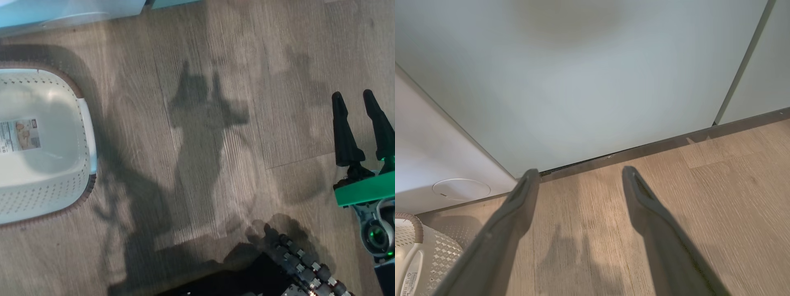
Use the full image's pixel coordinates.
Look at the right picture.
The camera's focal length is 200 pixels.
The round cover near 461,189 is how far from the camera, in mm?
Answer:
approx. 409 millimetres
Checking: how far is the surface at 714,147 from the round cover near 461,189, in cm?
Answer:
approx. 57.8 centimetres
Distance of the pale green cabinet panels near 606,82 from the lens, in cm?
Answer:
approx. 26.9 centimetres
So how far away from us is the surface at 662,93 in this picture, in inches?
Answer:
approx. 12.2 inches
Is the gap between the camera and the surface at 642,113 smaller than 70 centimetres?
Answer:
yep
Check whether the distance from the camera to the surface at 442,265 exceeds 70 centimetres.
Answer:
nope
